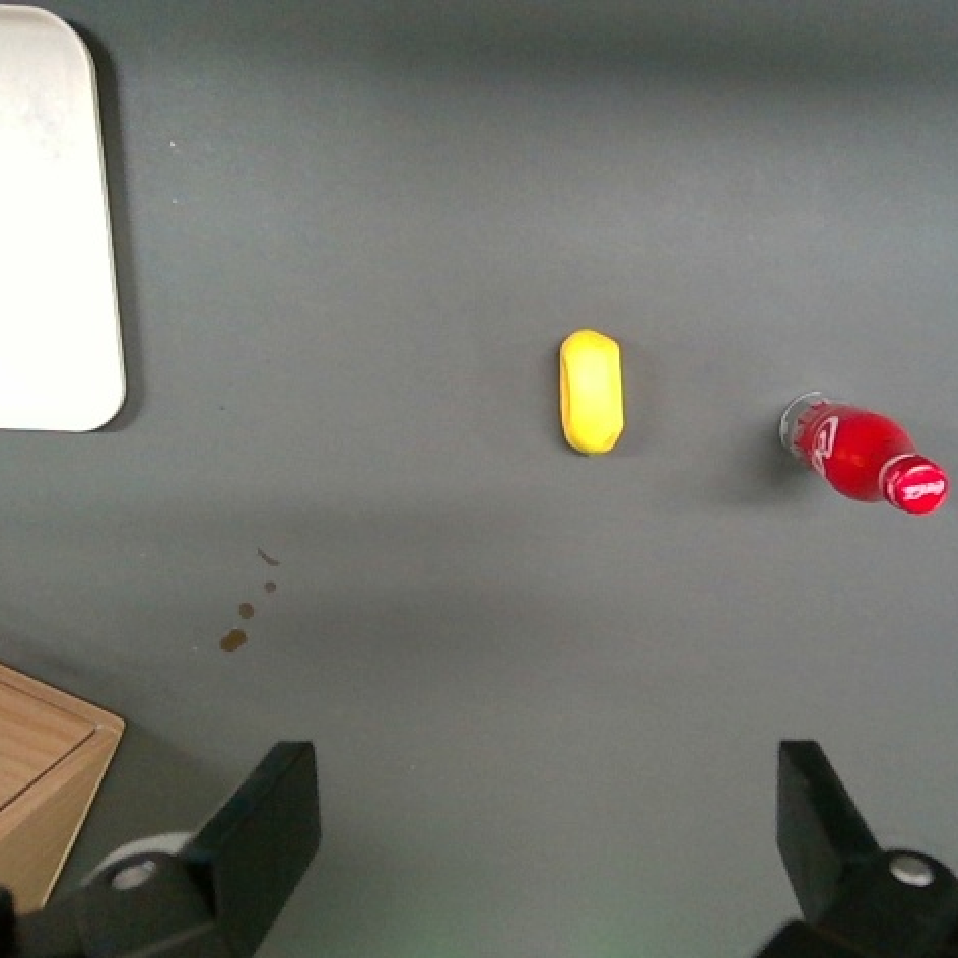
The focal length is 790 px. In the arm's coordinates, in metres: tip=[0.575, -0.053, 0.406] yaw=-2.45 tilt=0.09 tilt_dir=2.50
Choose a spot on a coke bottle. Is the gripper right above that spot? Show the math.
Coke bottle: at (857, 455)
Going straight down, the gripper lands at: (563, 439)
Error right in the picture ≈ 0.162 m
Error up in the picture ≈ 0.007 m, after correcting for the viewing angle (in raw pixels, the point is below the landing spot)
Picture right, in the arm's axes = (cos(yaw), sin(yaw)) = (cos(-2.45), sin(-2.45)) = (-0.770, -0.638)
Picture up, in the arm's axes = (-sin(yaw), cos(yaw)) = (0.638, -0.770)
Move = error right × picture right + error up × picture up = 0.162 × (-0.770, -0.638) + 0.007 × (0.638, -0.770) = (-0.120, -0.109) m
New position = tip + move = (0.575, -0.053) + (-0.120, -0.109) = (0.455, -0.162) m
Distance to move = √((-0.120)² + (-0.109)²) = 0.162 m
Lined up (within 0.02 m)? 0.162 ≥ 0.02, so no
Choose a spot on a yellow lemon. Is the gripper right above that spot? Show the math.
Yellow lemon: at (595, 390)
Going straight down, the gripper lands at: (563, 439)
Error right in the picture ≈ 0.022 m
Error up in the picture ≈ 0.038 m
Picture right, in the arm's axes = (cos(yaw), sin(yaw)) = (cos(-2.45), sin(-2.45)) = (-0.770, -0.638)
Picture up, in the arm's axes = (-sin(yaw), cos(yaw)) = (0.638, -0.770)
Move = error right × picture right + error up × picture up = 0.022 × (-0.770, -0.638) + 0.038 × (0.638, -0.770) = (0.007, -0.043) m
New position = tip + move = (0.575, -0.053) + (0.007, -0.043) = (0.582, -0.096) m
Distance to move = √(0.007² + (-0.043)²) = 0.044 m
Lined up (within 0.02 m)? 0.044 ≥ 0.02, so no
